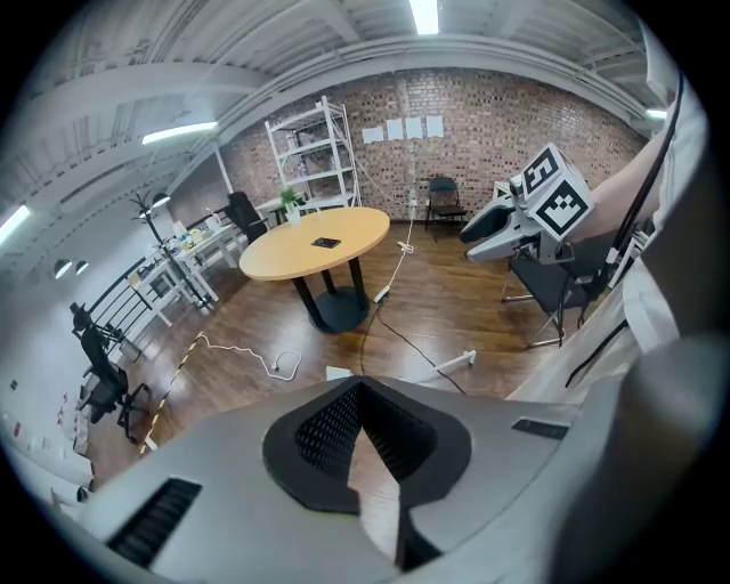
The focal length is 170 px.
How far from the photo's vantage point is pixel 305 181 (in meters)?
2.838

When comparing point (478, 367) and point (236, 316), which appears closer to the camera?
point (478, 367)

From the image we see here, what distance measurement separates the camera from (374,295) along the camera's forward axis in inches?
62.49

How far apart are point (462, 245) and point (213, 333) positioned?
3.192 metres

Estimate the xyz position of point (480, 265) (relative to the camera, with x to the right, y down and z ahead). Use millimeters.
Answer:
(1380, -254, 1714)

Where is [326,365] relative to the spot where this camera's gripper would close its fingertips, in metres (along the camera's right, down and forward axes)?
(-0.238, 0.493, 1.013)

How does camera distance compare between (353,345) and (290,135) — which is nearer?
(353,345)

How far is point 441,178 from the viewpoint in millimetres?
2160

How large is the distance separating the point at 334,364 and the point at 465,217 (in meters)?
2.911

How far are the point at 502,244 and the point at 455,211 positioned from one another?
7.688 ft

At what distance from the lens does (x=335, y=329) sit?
1.353 metres

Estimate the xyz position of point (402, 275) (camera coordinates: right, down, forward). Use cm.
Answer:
(44.1, -12.6, 176.1)

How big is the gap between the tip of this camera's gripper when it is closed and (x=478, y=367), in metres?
1.202

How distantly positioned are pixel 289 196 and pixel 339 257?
0.790 m

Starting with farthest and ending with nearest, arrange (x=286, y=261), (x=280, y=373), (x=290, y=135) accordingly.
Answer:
(x=290, y=135) → (x=280, y=373) → (x=286, y=261)

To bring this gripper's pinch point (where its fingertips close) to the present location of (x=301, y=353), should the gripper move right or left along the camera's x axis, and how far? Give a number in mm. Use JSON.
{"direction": "left", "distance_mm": 452}

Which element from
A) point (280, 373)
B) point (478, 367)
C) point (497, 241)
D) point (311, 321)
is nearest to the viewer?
point (497, 241)

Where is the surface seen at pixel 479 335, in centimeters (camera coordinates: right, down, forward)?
(88.2, 35.8, 108.9)

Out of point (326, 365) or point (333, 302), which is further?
point (333, 302)

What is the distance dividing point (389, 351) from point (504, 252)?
3.483 feet

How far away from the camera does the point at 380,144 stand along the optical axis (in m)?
2.135

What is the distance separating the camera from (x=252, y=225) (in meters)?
1.707

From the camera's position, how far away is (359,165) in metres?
2.400

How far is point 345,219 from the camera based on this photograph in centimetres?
112.7

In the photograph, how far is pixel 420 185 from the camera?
2382 mm

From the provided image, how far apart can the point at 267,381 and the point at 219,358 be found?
635 mm

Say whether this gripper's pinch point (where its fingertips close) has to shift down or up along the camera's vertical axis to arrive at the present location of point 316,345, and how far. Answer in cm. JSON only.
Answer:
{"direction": "down", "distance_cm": 39.4}
